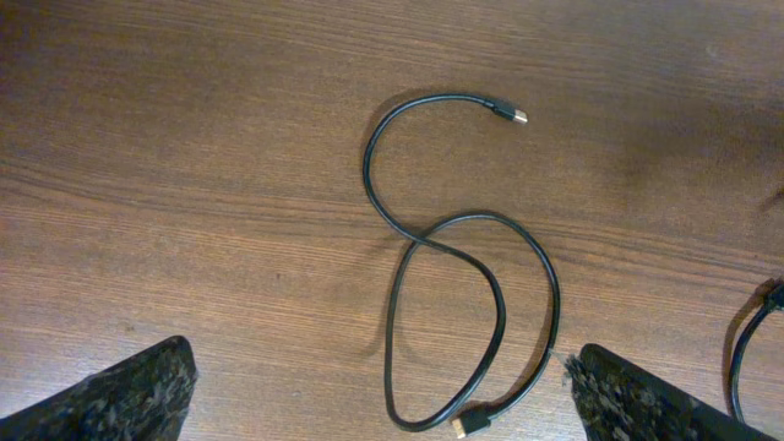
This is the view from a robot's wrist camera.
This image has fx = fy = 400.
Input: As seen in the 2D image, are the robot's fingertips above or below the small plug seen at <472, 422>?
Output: Above
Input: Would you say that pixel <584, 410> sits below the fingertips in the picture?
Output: Yes
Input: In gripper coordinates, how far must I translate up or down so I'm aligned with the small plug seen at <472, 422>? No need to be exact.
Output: Down by 20 centimeters
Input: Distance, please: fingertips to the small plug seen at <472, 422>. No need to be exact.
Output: Approx. 25 centimeters
